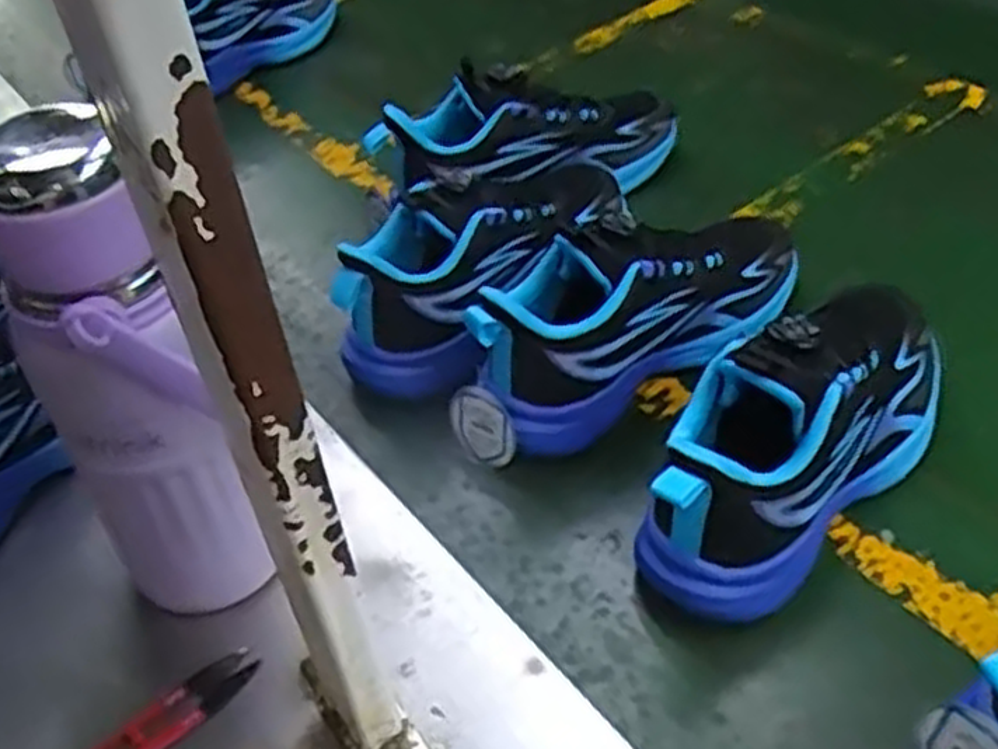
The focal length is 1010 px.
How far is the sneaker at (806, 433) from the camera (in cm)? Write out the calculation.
Edge pixels: (916, 304), (648, 585)
True size across the line of sight ≈ 20.2 cm
Size in pixels = √((916 − 648)² + (585 − 304)²) = 388 px
Distance from the camera = focal length × true size ÷ size in pixels = 1010 × 20.2 ÷ 388 = 52.6 cm
